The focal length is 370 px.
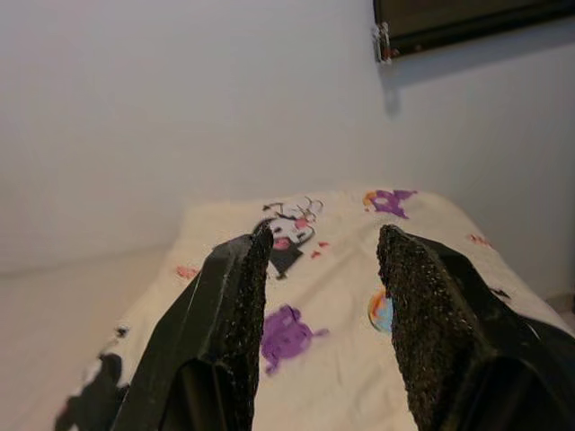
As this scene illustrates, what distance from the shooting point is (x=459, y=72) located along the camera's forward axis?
0.82 metres

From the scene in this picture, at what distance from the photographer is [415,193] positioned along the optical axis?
2.703 feet

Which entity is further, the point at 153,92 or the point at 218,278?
the point at 153,92

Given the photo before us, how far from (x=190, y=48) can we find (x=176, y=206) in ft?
1.21

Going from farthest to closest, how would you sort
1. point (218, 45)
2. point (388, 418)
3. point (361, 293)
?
point (218, 45), point (361, 293), point (388, 418)

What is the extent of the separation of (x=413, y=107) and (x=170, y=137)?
0.57 metres

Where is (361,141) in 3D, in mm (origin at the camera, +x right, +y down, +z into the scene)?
(177, -169, 865)

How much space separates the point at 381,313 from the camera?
49.7 cm

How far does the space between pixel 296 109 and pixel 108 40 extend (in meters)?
0.44

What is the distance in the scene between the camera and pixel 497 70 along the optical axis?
82.7 cm

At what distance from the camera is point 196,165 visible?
0.87 metres

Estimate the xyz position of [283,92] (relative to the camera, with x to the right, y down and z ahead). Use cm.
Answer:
(-0.8, -27.3, 82.3)

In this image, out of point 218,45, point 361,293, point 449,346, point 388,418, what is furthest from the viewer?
point 218,45

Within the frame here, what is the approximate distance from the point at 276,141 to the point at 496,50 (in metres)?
0.54

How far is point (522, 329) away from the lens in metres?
0.06

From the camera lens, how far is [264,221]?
82.2 cm

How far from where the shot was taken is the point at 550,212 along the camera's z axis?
37.46 inches

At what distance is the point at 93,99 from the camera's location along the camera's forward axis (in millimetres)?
821

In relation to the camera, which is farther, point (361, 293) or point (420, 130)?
point (420, 130)

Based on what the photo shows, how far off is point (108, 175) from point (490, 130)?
0.92 m

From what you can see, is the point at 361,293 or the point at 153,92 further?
the point at 153,92

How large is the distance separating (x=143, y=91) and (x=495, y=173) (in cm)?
86.5

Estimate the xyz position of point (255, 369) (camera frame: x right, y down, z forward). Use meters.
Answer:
(-0.007, 0.036, 0.083)
